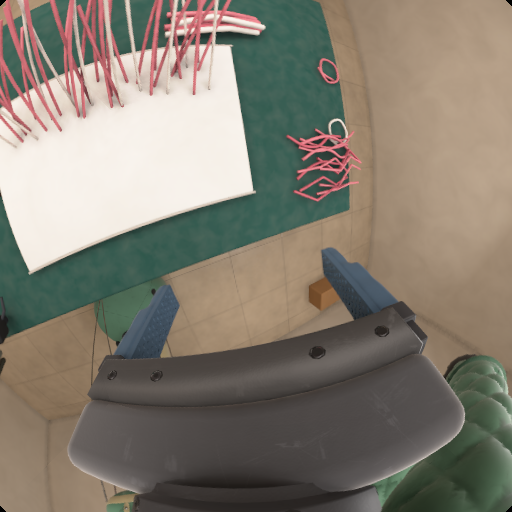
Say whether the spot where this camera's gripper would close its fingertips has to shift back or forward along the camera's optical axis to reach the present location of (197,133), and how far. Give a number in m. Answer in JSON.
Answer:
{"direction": "forward", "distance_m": 0.319}

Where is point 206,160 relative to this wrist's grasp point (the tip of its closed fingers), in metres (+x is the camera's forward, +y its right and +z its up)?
(0.358, -0.121, 0.263)

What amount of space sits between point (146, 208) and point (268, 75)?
0.536m

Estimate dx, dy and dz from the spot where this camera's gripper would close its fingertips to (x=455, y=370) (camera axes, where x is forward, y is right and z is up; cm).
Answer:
(1.7, 27.2, -13.5)

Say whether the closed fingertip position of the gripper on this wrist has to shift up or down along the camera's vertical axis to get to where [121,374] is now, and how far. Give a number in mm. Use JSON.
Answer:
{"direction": "down", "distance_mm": 25}

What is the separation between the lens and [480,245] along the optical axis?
1144mm

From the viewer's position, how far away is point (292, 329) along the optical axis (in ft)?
7.275

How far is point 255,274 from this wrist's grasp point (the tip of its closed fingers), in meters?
1.558

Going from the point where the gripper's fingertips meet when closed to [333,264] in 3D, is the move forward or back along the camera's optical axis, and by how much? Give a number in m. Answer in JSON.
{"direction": "back", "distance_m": 0.028}

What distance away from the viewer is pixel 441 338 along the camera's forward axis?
1.586m

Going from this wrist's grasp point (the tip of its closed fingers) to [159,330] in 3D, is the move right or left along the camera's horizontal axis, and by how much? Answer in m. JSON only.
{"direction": "left", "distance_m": 0.052}

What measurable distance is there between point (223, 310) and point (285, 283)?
60.2cm

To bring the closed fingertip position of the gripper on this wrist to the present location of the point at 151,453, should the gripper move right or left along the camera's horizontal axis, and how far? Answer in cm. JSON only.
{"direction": "left", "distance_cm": 1.8}

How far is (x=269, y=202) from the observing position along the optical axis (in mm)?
668

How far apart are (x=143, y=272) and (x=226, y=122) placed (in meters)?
0.469

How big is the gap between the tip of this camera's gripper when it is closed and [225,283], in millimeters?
1476

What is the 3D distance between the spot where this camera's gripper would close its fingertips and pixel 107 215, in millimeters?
469

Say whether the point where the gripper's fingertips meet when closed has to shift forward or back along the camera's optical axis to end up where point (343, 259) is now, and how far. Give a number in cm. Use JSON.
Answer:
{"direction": "back", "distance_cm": 2.7}

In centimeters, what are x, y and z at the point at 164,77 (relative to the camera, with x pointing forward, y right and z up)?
(36.8, -22.5, 44.0)

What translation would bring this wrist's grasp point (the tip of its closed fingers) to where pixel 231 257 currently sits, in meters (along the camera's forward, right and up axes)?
(1.393, -0.169, 0.006)
